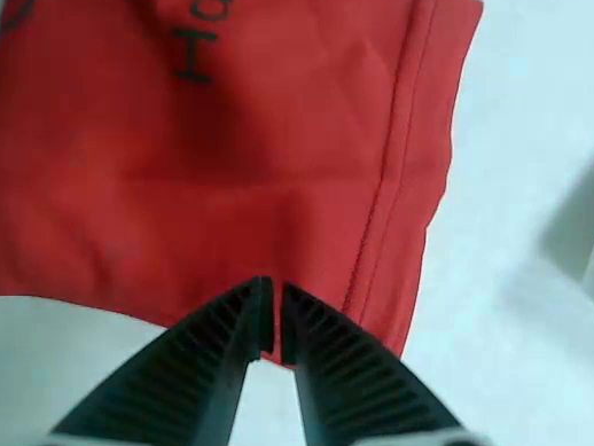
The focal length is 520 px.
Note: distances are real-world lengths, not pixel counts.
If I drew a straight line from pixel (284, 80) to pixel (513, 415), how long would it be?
6.3 inches

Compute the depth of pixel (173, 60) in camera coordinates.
6.9 inches

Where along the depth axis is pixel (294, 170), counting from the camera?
7.1 inches

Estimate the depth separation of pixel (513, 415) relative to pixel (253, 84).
1.4 inches

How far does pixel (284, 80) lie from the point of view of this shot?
7.0 inches

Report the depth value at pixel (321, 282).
7.4 inches

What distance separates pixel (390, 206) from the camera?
7.5 inches

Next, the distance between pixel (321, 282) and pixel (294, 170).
1.7 inches

